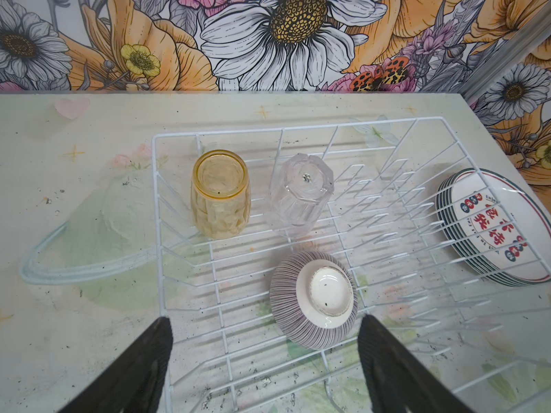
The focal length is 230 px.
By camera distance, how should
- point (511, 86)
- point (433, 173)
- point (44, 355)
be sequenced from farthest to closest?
1. point (511, 86)
2. point (433, 173)
3. point (44, 355)

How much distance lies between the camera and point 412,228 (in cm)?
42.7

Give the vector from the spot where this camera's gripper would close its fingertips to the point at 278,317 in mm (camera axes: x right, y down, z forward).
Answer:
(7, 73, 182)

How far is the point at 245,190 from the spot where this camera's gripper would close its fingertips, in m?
0.177

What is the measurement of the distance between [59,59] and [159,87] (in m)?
0.152

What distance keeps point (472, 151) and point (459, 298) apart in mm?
348

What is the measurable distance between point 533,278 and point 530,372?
0.127m

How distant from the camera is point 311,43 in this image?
0.448m

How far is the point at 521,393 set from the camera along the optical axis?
0.348 m

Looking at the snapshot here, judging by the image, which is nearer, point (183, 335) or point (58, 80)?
point (183, 335)

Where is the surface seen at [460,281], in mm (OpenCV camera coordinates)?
(304, 114, 398)

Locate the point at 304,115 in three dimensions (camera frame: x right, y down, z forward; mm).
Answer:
(59, -179, 486)

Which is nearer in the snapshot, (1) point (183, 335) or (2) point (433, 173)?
(1) point (183, 335)

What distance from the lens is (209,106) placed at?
0.442m

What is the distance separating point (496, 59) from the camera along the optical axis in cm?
60.1

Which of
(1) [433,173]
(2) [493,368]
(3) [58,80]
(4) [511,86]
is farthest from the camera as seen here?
(4) [511,86]

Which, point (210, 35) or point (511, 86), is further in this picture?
point (511, 86)

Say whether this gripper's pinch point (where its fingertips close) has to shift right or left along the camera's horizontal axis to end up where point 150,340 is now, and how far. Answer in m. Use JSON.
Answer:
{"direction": "left", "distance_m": 0.038}

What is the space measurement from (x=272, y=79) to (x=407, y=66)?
0.337 meters

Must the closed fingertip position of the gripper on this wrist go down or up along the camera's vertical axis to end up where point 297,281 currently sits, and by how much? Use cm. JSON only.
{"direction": "down", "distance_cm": 3.2}

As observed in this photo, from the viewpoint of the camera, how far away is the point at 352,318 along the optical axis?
27.3 centimetres

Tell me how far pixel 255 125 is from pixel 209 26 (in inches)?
6.63

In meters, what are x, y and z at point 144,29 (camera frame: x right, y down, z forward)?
(-0.213, -0.269, 0.361)

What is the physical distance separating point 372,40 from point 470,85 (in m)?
0.390

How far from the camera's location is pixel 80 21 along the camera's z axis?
33.0 centimetres

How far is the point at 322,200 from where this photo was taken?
0.898 ft

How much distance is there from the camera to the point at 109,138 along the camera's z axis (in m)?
0.368
